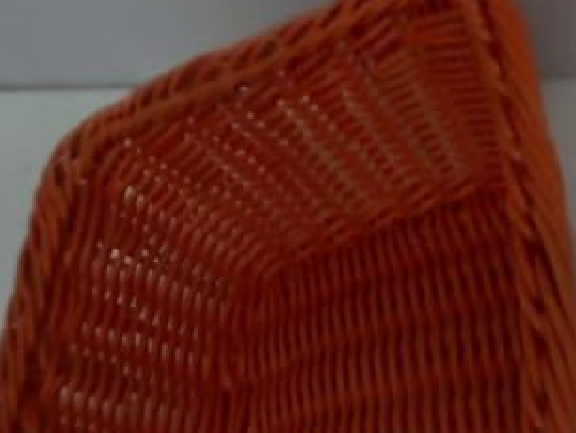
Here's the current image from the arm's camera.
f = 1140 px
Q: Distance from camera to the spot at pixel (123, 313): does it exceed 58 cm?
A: No
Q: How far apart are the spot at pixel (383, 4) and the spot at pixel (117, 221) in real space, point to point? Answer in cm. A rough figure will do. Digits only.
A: 15
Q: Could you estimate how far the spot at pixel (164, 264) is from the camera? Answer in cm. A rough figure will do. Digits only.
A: 45
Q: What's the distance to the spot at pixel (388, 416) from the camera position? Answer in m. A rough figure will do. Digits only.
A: 0.39
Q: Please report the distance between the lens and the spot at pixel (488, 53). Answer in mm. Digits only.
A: 320
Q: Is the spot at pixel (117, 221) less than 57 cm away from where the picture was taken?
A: Yes
